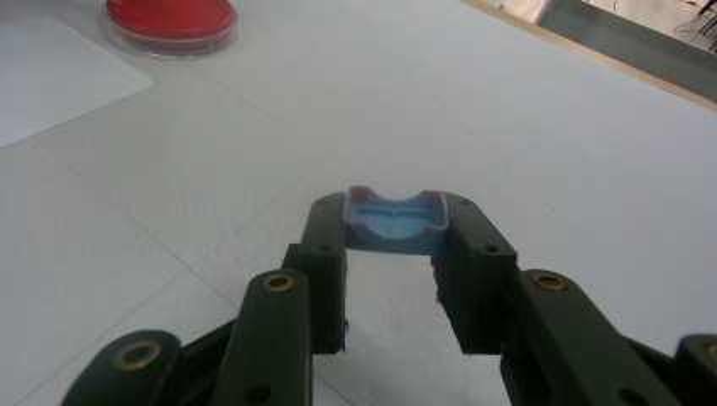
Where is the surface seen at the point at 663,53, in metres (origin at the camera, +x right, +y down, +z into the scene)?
(1.166, -0.569, 1.392)

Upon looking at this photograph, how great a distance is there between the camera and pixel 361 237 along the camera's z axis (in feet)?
0.256

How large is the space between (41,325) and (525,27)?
1.637 feet

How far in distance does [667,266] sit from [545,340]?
0.197 metres

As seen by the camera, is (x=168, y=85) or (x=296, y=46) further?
(x=296, y=46)

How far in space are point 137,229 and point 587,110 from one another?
1.032 feet

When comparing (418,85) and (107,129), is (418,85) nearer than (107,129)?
No

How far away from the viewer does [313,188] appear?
18.0cm

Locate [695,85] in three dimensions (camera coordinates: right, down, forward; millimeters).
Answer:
(1292, -448, 1398)

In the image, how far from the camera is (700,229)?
21.9cm

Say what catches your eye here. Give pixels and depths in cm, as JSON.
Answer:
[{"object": "blue cap", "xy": [393, 220], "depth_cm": 8.1}]

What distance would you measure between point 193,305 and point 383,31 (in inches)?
10.42

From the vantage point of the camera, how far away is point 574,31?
1.444m

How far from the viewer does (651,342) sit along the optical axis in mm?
160

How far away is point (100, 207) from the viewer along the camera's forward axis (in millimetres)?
151

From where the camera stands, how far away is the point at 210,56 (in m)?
0.235

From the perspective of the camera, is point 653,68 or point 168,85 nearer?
point 168,85

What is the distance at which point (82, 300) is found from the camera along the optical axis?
0.126 m
